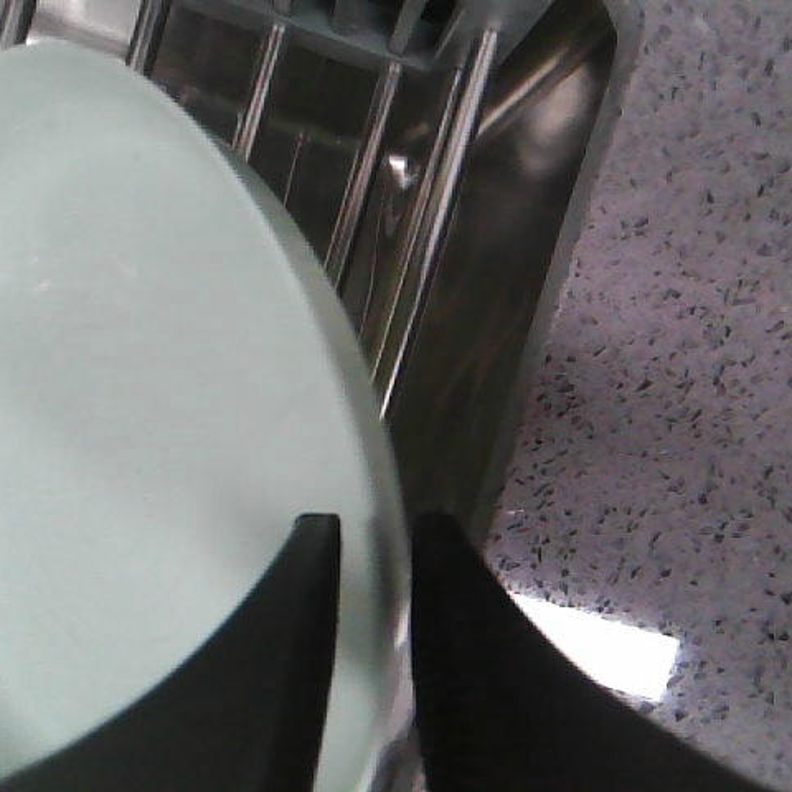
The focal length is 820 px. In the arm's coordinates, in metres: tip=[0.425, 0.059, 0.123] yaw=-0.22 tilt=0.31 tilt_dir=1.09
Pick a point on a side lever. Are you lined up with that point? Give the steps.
Side lever: pixel (233, 725)
Going straight down, the gripper lands at: (381, 575)
Gap right in the image ≈ -0.017 m
Gap up in the image ≈ 0.004 m
Image right, in the arm's axes = (cos(yaw), sin(yaw)) = (cos(-0.22), sin(-0.22)) = (0.976, -0.218)
Image up, in the arm's axes = (-sin(yaw), cos(yaw)) = (0.218, 0.976)
Move = gap right × image right + gap up × image up = -0.017 × (0.976, -0.218) + 0.004 × (0.218, 0.976) = (-0.016, 0.008) m
New position = tip + move = (0.425, 0.059) + (-0.016, 0.008) = (0.409, 0.067) m
Length of the move = √((-0.016)² + 0.008²) = 0.018 m
Lined up (within 0.02 m)? 0.018 < 0.02, so yes
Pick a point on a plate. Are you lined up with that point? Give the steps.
Plate: pixel (111, 388)
Going straight down, the gripper lands at: (381, 575)
Gap right in the image ≈ -0.048 m
Gap up in the image ≈ 0.022 m
Image right, in the arm's axes = (cos(yaw), sin(yaw)) = (cos(-0.22), sin(-0.22)) = (0.976, -0.218)
Image up, in the arm's axes = (-sin(yaw), cos(yaw)) = (0.218, 0.976)
Move = gap right × image right + gap up × image up = -0.048 × (0.976, -0.218) + 0.022 × (0.218, 0.976) = (-0.042, 0.032) m
New position = tip + move = (0.425, 0.059) + (-0.042, 0.032) = (0.383, 0.091) m
Length of the move = √((-0.042)² + 0.032²) = 0.053 m
Lined up (within 0.02 m)? 0.053 ≥ 0.02, so no
